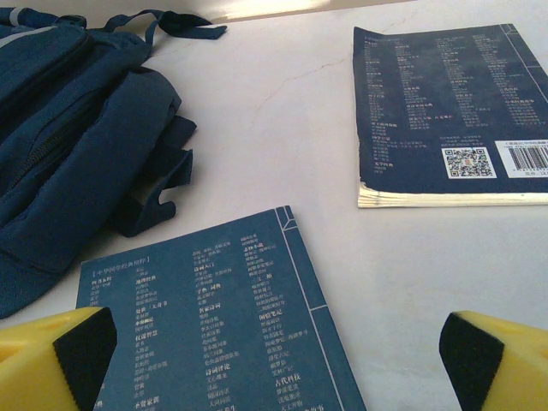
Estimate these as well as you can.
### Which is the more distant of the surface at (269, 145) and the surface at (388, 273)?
surface at (269, 145)

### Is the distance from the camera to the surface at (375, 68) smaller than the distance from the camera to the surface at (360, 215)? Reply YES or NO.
NO

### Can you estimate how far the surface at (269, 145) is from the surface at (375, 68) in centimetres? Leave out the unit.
10.6

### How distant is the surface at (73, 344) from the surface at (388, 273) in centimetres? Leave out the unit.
14.0

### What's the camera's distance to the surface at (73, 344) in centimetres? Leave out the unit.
7.7

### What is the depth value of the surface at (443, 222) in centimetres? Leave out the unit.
18.2

